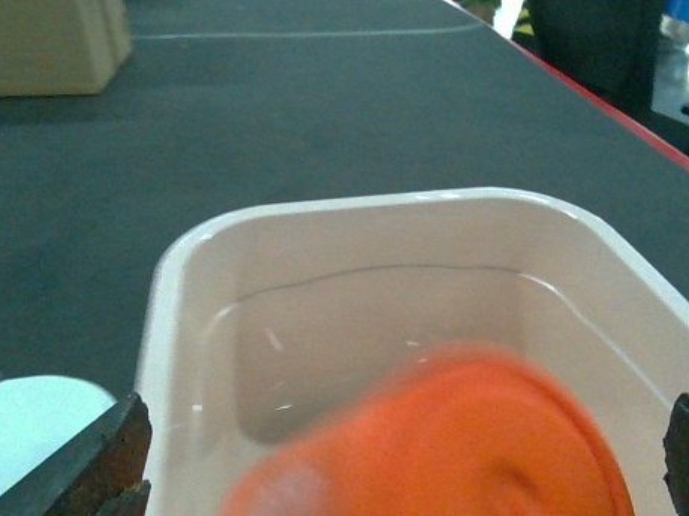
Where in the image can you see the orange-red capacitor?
(436, 503)

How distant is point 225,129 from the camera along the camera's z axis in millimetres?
848

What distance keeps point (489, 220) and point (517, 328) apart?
0.246 ft

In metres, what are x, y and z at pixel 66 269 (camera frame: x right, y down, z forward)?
(-0.254, 0.011, 0.558)

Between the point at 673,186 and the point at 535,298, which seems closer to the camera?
the point at 535,298

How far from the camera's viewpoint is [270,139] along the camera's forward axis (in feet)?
2.690

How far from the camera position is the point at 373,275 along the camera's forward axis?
0.356 meters

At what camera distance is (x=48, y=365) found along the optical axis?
45.6cm

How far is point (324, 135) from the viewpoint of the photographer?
838 millimetres

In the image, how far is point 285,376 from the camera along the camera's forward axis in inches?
14.70

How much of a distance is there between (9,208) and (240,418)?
17.19 inches

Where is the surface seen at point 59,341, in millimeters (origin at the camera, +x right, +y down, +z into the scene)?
(-223, 66, 476)

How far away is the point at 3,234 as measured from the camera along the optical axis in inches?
24.10

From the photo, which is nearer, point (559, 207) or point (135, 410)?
point (135, 410)

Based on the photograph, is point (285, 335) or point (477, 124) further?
point (477, 124)

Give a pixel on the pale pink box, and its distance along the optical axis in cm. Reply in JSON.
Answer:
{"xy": [316, 211], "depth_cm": 33.0}

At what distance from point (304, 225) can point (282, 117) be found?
590mm

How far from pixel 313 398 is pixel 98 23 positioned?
0.824 metres

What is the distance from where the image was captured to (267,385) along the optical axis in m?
0.372
